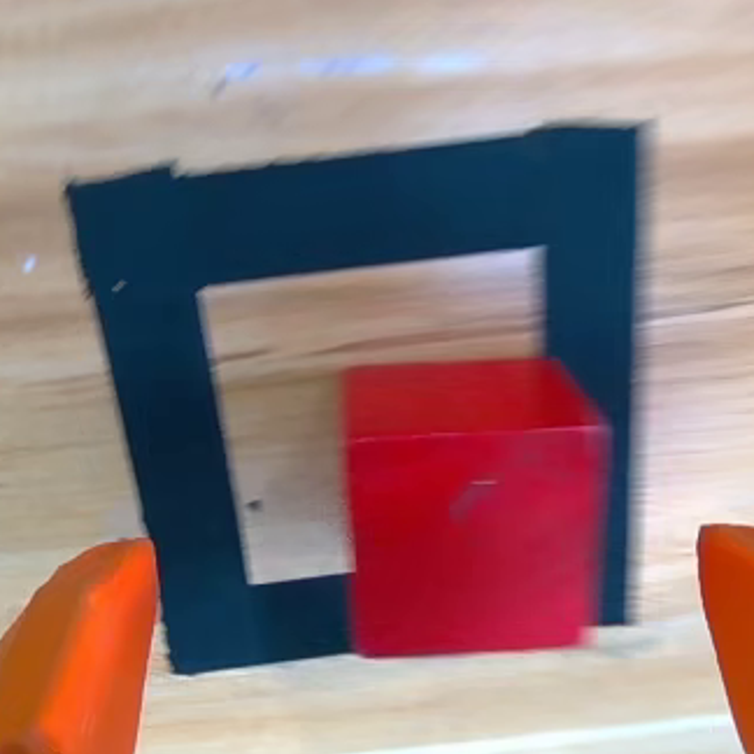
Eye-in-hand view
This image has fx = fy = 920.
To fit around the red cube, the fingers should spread 1.6 inches.
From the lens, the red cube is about 5.5 inches away.
